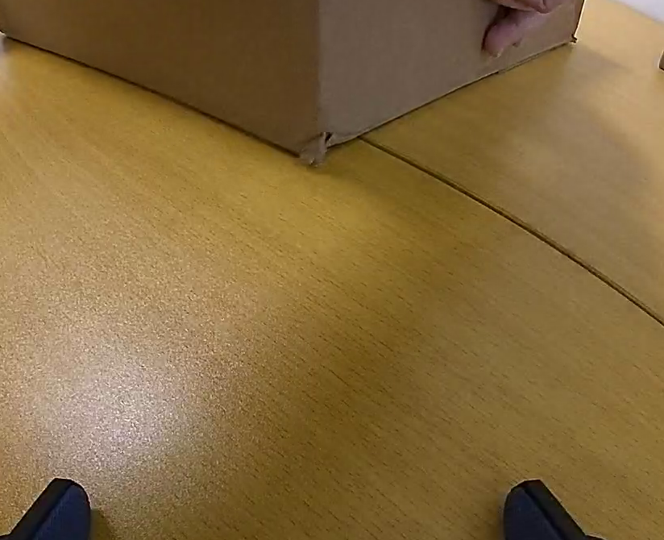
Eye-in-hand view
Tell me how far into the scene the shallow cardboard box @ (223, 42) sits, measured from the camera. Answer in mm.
About 189 millimetres from the camera.
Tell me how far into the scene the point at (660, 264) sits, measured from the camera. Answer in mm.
About 174 millimetres from the camera.
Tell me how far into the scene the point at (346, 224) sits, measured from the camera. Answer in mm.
About 175 millimetres from the camera.
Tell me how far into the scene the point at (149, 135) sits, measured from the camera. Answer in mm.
About 217 millimetres from the camera.
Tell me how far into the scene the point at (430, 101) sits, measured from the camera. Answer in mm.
About 247 millimetres from the camera.
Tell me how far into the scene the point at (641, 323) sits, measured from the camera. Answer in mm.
About 151 millimetres from the camera.
